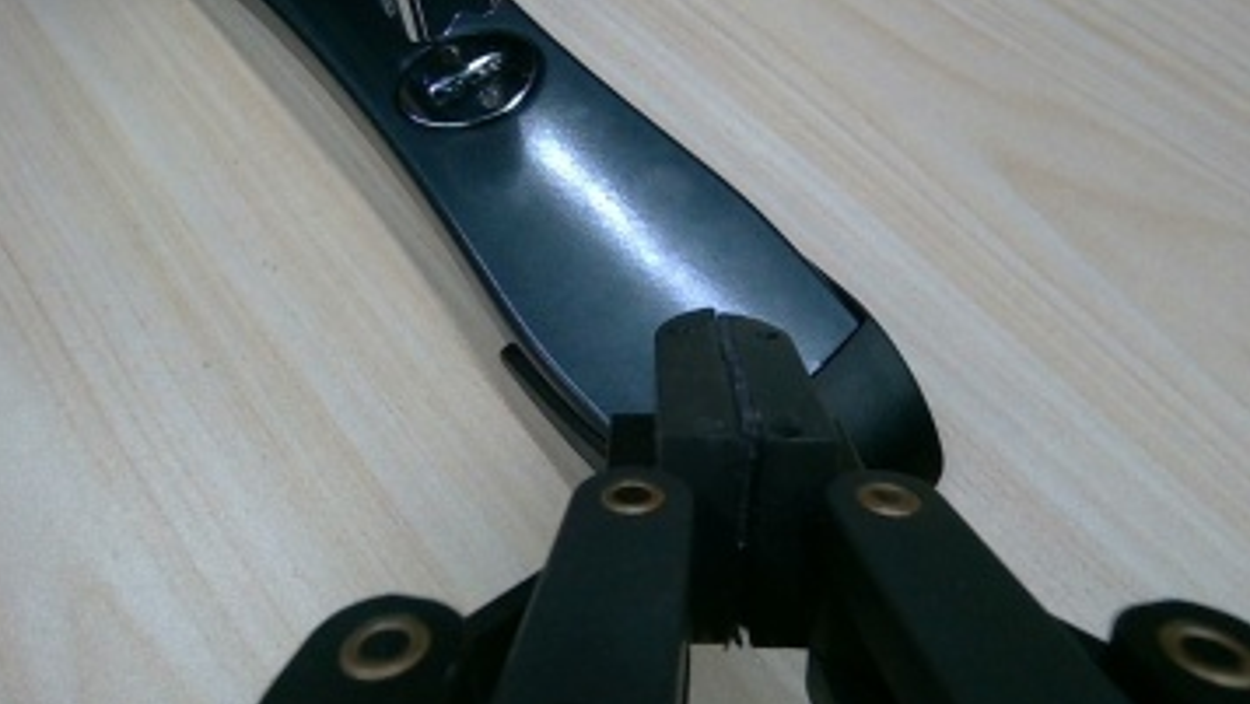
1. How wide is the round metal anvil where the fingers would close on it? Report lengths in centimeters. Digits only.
2.5
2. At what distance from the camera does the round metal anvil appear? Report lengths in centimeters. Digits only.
14.1
